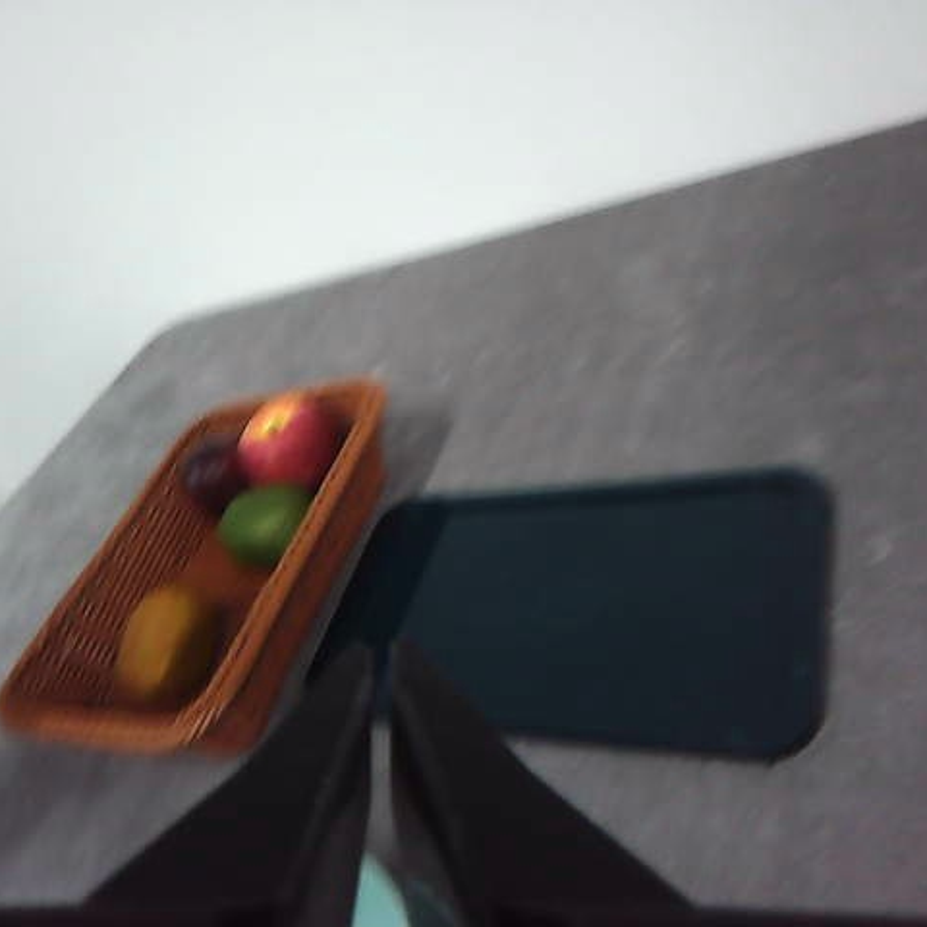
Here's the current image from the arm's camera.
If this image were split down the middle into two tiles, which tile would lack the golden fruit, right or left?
Right

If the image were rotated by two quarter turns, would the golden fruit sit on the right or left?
Right

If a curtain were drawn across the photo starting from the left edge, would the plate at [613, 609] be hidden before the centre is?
No

